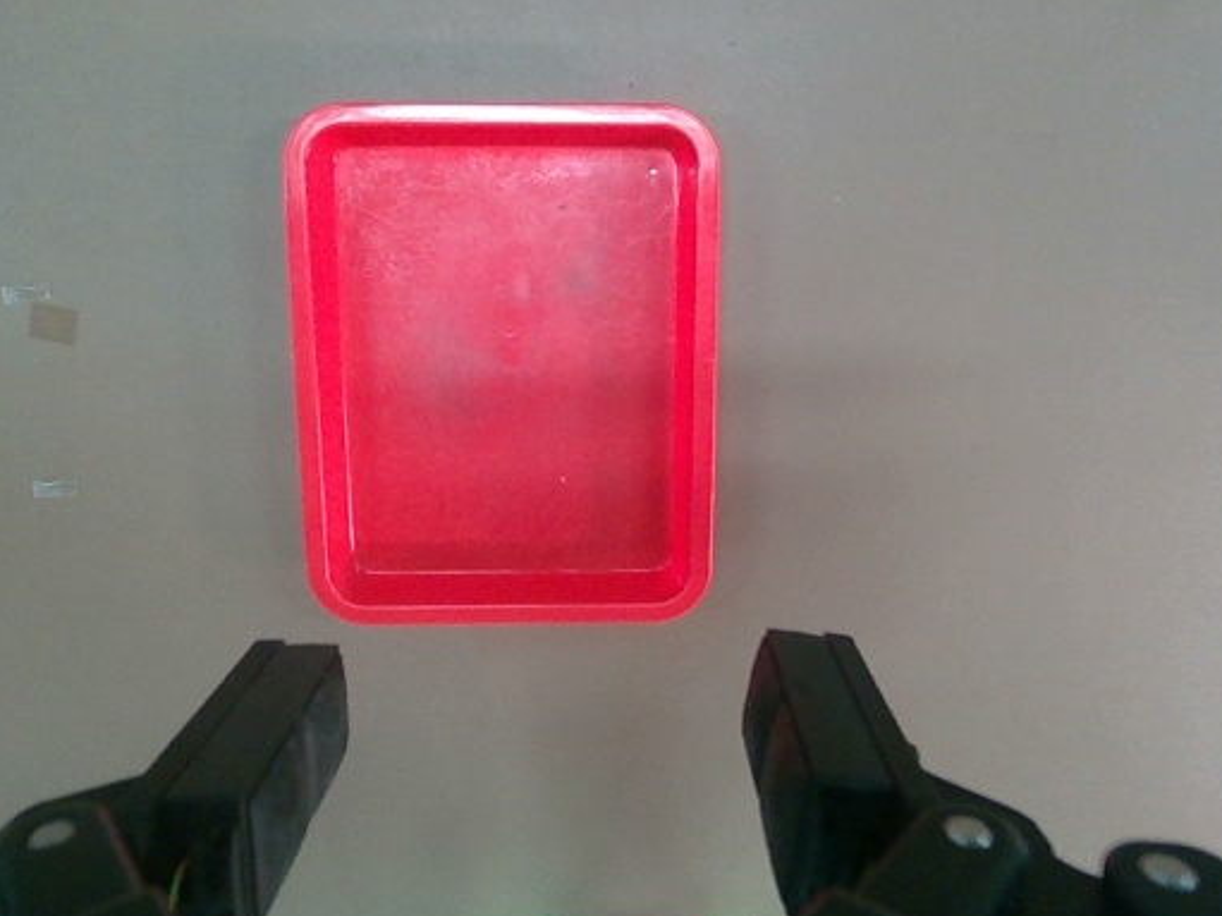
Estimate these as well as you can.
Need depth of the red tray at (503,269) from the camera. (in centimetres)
59.7 cm.
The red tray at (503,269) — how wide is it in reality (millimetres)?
261 mm.
